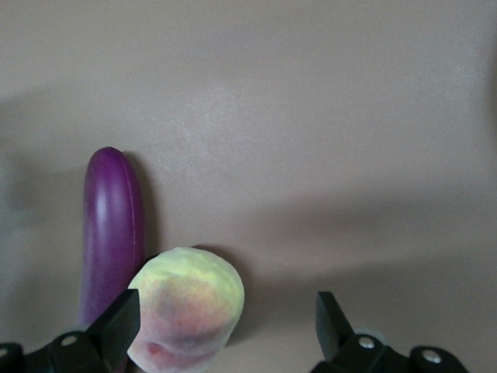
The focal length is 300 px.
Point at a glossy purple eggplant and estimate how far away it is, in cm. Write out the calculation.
Pixel: (114, 224)
Edges: (84, 234), (144, 237)
Size in the image = √((144 - 84)² + (237 - 234)²) = 60 px
Real size ≈ 3.8 cm
Distance = focal length · real size / size in the image = 300 · 3.8 / 60 = 19.0 cm
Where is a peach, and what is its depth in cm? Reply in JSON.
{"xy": [192, 295], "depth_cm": 16.4}
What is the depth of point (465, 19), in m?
0.203
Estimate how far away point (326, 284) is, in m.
0.218
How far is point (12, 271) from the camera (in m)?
0.246
